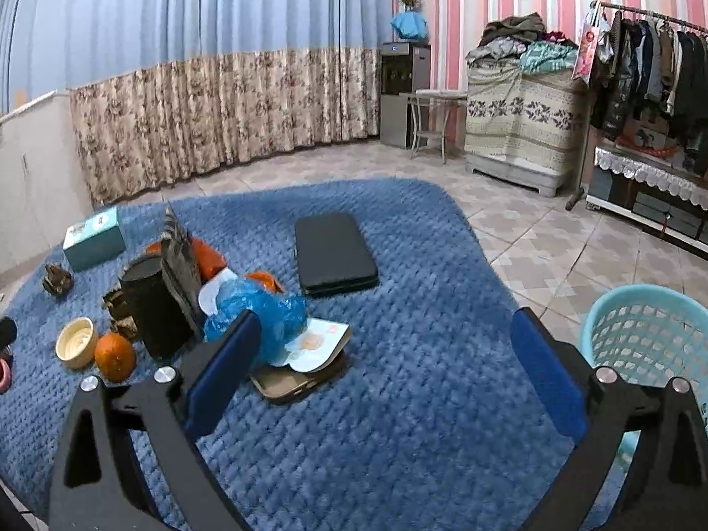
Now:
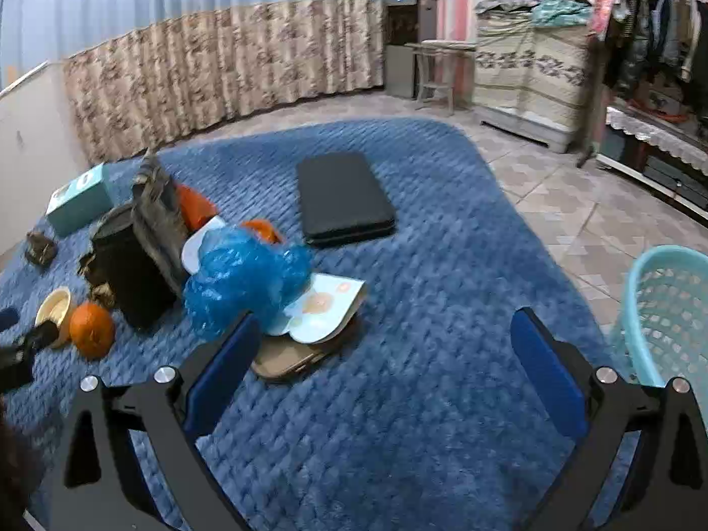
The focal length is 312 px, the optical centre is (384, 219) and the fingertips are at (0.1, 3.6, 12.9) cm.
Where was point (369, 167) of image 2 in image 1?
[358, 226]
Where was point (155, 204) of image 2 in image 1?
[178, 257]
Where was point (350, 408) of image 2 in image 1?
[336, 423]
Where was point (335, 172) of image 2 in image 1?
[328, 231]
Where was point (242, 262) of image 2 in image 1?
[253, 307]
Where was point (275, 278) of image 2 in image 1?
[278, 321]
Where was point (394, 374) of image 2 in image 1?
[372, 397]
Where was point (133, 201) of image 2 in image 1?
[159, 252]
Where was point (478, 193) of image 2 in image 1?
[452, 249]
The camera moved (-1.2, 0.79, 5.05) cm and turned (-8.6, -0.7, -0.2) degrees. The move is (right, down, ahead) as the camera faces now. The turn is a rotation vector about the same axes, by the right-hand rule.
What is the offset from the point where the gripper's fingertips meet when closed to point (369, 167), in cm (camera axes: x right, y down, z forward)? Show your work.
Same point in image 1: (358, 226)
Lens distortion: too large to triangulate
Estimated depth ≈ 33.7 cm
Right of the camera ≈ -1.6 cm
Down from the camera ≈ -5.8 cm
Offset = (right, down, depth) − fingertips = (-1.6, -5.8, 33.7) − (0.1, 3.6, 12.9) = (-1.7, -9.4, 20.8) cm
Would the fingertips close on that exact spot? no
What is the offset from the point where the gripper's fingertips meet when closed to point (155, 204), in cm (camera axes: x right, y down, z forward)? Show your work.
Same point in image 1: (178, 257)
Lens distortion: too large to triangulate
Estimated depth ≈ 17.1 cm
Right of the camera ≈ -15.7 cm
Down from the camera ≈ -1.0 cm
Offset = (right, down, depth) − fingertips = (-15.7, -1.0, 17.1) − (0.1, 3.6, 12.9) = (-15.8, -4.6, 4.2) cm
Would the fingertips close on that exact spot? no
